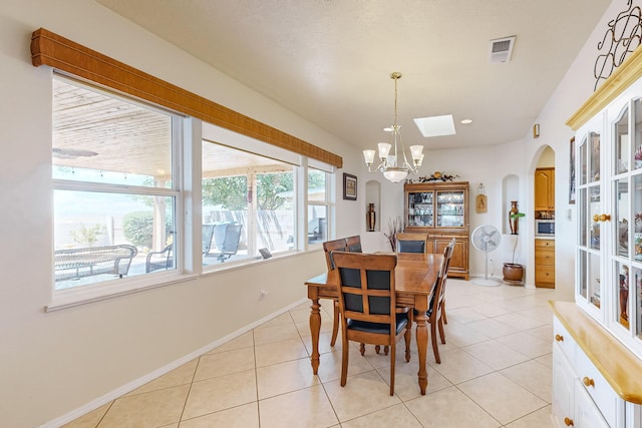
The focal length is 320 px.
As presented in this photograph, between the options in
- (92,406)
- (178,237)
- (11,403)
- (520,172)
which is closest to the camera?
(11,403)

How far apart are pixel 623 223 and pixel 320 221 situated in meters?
4.03

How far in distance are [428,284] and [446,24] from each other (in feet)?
5.98

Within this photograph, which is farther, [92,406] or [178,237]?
[178,237]

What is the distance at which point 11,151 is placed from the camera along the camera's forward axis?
1667mm

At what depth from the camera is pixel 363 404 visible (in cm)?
203

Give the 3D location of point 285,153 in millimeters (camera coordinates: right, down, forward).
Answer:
(-457, -772, 4066)

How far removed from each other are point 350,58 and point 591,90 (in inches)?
73.3

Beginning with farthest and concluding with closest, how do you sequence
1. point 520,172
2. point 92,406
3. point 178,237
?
point 520,172 → point 178,237 → point 92,406

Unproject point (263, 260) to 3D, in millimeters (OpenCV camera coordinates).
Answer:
(-659, 527, 3623)

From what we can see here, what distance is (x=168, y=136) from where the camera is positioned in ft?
8.69

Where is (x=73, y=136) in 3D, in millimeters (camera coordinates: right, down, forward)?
(-1579, -493, 2025)

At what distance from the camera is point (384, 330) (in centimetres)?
217

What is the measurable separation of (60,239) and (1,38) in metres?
1.10

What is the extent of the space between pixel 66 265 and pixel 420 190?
567cm

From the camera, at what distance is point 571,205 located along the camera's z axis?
3.07m

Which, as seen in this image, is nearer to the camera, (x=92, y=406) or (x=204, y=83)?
(x=92, y=406)

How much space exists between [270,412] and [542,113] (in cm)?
452

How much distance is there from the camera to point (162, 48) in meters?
2.42

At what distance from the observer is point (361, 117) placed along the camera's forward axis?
170 inches

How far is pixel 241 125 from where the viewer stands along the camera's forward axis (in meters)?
3.19

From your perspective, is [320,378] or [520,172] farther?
[520,172]

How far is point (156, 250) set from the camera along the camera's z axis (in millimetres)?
2549
